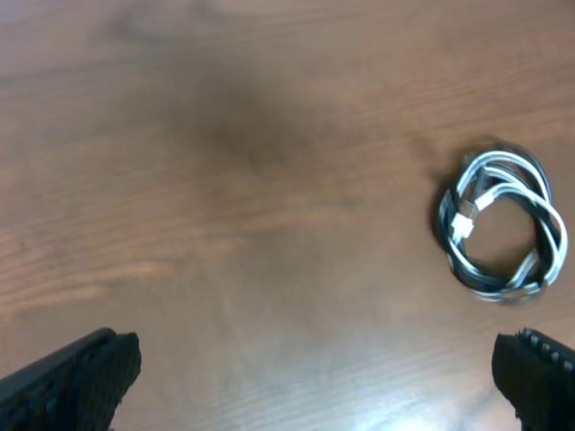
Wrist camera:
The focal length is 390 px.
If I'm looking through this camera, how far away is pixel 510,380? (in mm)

85mm

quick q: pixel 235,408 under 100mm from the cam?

no

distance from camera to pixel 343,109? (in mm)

382mm

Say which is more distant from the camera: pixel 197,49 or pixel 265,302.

pixel 197,49

